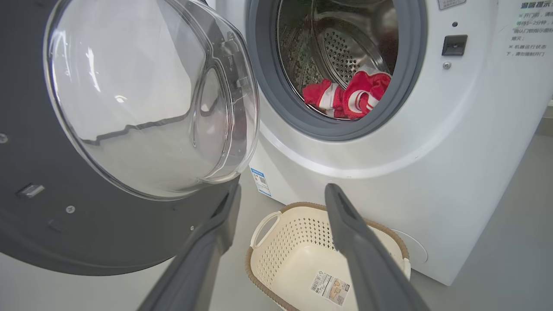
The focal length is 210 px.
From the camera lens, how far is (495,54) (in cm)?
19.5

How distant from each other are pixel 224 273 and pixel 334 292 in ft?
0.892

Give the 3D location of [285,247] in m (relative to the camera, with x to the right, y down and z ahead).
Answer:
(0.027, 0.232, 0.527)

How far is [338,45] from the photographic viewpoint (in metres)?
0.617

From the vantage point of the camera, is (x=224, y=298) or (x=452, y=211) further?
(x=224, y=298)

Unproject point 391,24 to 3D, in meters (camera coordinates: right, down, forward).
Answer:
(0.294, -0.328, 0.520)

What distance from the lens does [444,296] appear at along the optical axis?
395 mm

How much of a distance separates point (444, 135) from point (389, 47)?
1.323ft

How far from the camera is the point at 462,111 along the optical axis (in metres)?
0.240

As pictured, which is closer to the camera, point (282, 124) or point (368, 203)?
point (368, 203)

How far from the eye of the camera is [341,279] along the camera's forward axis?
461mm

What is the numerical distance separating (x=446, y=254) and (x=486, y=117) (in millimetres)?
258

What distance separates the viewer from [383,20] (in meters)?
0.531

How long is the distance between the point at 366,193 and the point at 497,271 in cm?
32.4

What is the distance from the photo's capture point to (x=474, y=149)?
0.816 ft

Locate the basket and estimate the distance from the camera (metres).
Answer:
(302, 255), 0.534 metres

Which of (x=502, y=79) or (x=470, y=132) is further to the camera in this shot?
(x=470, y=132)

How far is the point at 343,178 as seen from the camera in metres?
0.429
